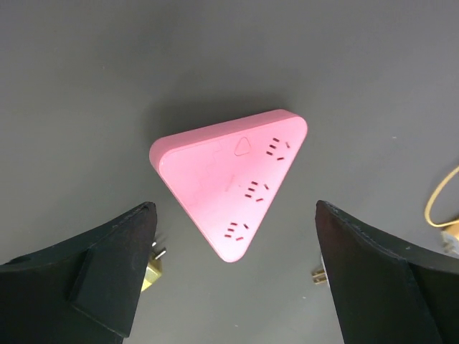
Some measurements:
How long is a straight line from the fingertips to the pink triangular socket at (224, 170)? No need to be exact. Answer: ~0.08m
